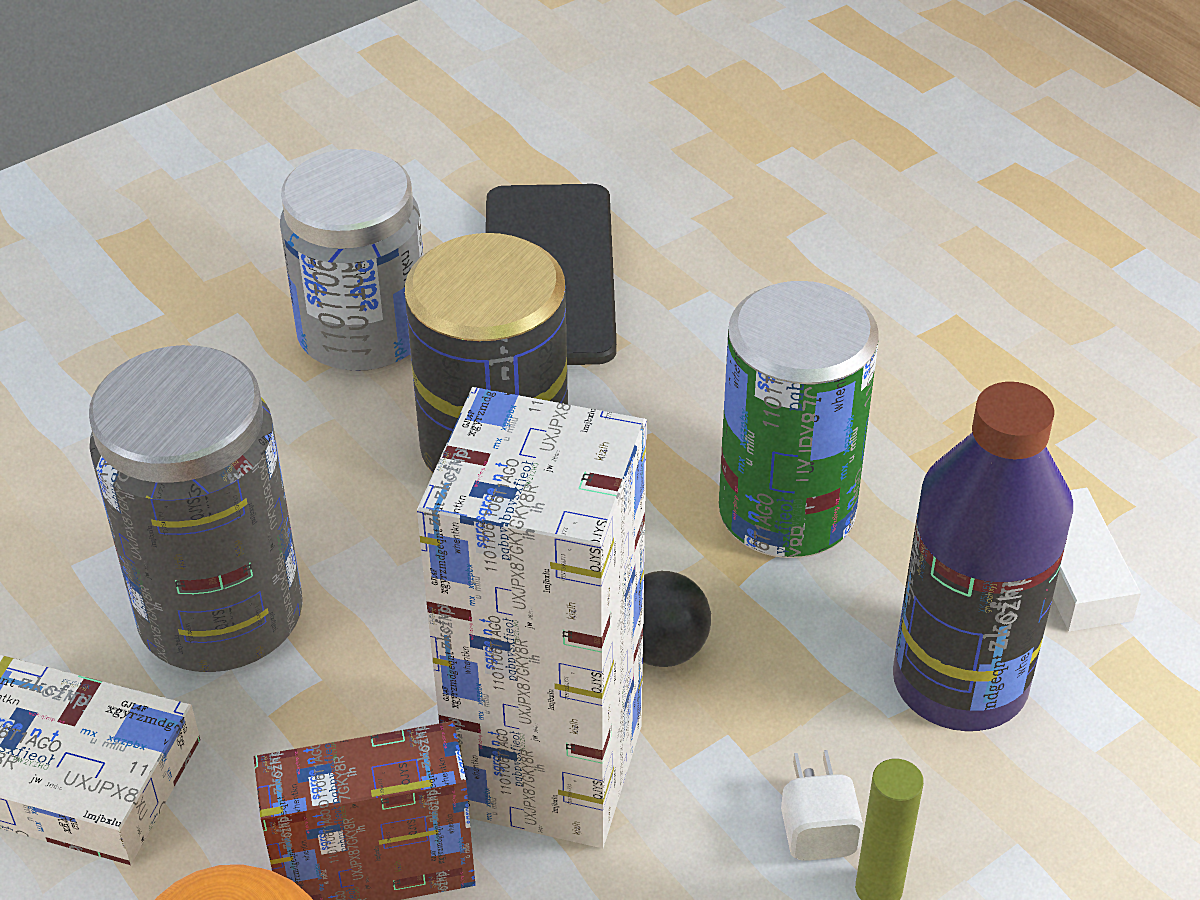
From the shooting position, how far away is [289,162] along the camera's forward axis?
1.157m

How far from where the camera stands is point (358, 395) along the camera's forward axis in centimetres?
102.1

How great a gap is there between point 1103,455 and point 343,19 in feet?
5.371

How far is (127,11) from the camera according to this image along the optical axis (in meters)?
2.447

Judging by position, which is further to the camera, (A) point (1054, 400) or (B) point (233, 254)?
(B) point (233, 254)

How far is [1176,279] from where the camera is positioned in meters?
1.081

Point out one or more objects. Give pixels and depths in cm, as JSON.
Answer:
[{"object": "jar", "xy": [350, 256], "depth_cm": 97.4}, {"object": "box", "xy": [369, 815], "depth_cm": 76.7}]

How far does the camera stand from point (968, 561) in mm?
796

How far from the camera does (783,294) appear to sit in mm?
889

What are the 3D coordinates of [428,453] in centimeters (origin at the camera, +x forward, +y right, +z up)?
(96.9, -8.3, -0.2)

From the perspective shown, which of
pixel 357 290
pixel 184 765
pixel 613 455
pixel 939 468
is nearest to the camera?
pixel 613 455

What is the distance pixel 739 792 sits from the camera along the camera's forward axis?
0.849 meters

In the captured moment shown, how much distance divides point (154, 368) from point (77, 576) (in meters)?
0.151

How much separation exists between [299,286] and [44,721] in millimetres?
265

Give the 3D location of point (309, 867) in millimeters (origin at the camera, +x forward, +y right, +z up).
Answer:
(783, -114, -164)

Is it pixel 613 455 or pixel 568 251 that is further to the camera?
pixel 568 251

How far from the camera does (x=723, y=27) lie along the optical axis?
1.252 metres

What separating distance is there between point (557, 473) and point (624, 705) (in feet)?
0.454
